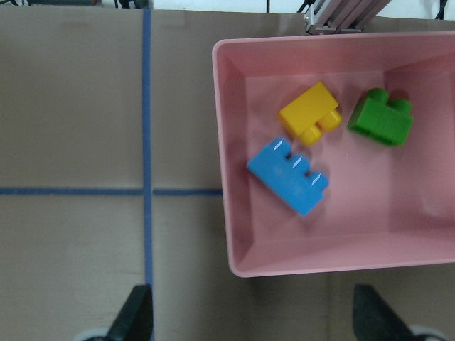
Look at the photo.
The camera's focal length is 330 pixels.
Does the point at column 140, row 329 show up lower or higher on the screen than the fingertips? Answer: lower
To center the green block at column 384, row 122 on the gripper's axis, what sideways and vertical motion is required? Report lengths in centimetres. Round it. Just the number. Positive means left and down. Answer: -17, -9
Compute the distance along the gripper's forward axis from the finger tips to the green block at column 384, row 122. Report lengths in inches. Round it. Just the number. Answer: 10
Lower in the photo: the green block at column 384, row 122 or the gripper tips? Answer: the gripper tips
